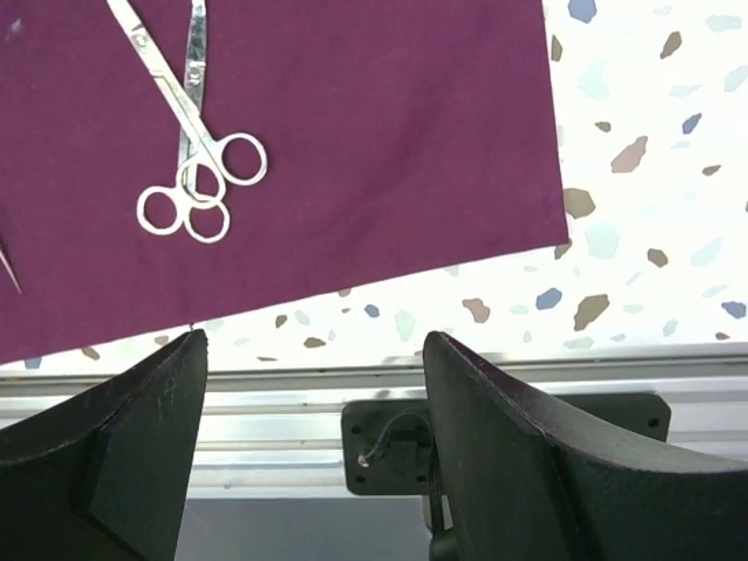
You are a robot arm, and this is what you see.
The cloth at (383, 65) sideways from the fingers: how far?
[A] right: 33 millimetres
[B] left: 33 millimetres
A
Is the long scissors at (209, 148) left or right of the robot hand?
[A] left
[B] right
A
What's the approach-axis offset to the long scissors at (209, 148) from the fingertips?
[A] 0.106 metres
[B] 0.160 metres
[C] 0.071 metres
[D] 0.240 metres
B
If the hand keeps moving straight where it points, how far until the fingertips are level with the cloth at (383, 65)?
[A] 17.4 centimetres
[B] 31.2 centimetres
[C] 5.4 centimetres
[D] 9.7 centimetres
A
